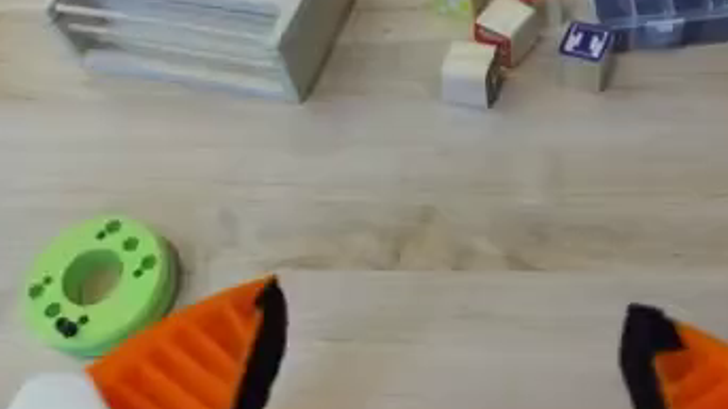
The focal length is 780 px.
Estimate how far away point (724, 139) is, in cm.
47.9
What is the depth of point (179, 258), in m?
0.484
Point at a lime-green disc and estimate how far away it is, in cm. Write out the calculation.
Location: (101, 288)
Endpoints: (31, 326), (166, 241)
Apparent span = √((166 − 31)² + (326 − 241)²) = 160 px
True span ≈ 9.0 cm
Depth = focal length × true span / apparent span = 780 × 9.0 / 160 = 43.9 cm
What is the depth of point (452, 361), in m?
0.431
